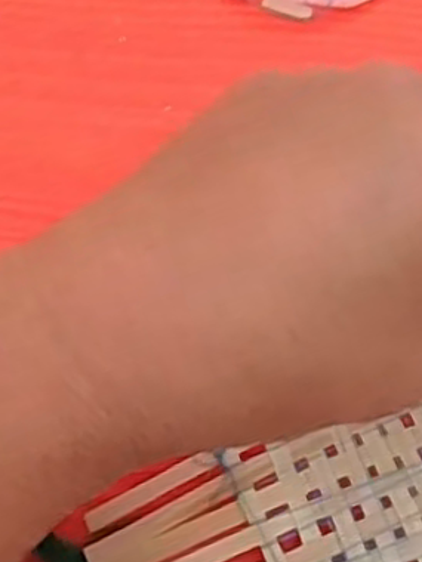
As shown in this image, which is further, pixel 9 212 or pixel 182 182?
pixel 9 212

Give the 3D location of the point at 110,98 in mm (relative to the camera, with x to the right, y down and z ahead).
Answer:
(-34, -61, 293)

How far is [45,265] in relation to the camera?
6.65 inches

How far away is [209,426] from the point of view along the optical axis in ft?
0.530

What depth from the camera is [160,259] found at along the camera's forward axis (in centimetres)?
16.2

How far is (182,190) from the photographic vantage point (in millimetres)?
171

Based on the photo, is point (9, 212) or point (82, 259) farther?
point (9, 212)

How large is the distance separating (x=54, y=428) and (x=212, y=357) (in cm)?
3.0

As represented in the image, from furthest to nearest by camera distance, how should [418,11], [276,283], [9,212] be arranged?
[418,11]
[9,212]
[276,283]

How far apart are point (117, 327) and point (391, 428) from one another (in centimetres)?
10.7

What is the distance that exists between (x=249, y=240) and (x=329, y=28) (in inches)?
6.85

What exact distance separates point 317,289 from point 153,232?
32mm

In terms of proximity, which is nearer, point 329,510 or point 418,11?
point 329,510

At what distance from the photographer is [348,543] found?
0.244 meters

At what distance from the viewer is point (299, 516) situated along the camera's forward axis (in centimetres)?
24.4

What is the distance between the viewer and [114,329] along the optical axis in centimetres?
16.0

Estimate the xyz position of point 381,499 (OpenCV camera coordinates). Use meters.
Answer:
(0.044, 0.056, 0.243)

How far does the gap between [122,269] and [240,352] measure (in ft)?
0.085

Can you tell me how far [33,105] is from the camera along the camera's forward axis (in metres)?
0.293

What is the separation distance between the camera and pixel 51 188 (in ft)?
0.928

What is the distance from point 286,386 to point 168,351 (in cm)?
2.3

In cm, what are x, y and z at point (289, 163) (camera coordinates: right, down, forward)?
(1.5, -2.2, 16.6)

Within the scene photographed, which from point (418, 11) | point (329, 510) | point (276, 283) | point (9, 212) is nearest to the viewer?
point (276, 283)
